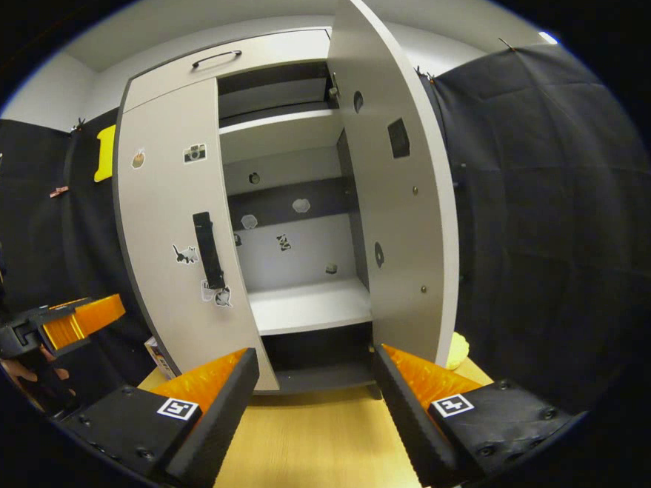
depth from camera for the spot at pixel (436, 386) 8.5 cm
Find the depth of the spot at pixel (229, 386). 9.2 cm
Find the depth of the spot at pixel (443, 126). 78.6 cm
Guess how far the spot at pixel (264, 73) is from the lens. 34.7 cm
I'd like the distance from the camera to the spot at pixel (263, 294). 62.4 cm
